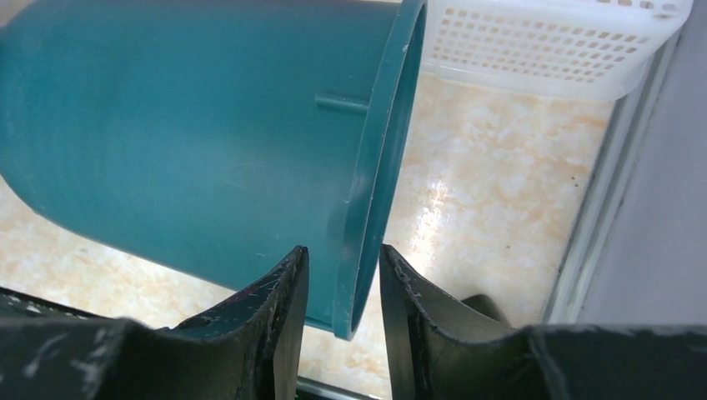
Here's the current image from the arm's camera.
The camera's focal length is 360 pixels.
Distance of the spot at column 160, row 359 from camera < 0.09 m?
Yes.
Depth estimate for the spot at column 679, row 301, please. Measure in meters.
Roughly 0.319 m.
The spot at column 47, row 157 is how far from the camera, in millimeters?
Roughly 196 mm.
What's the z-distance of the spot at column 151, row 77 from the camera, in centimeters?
Roughly 17.6 cm.
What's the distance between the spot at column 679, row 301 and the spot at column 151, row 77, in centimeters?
Roughly 44.3 cm.
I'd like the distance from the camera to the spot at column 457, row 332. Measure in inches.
Roughly 2.6 in.
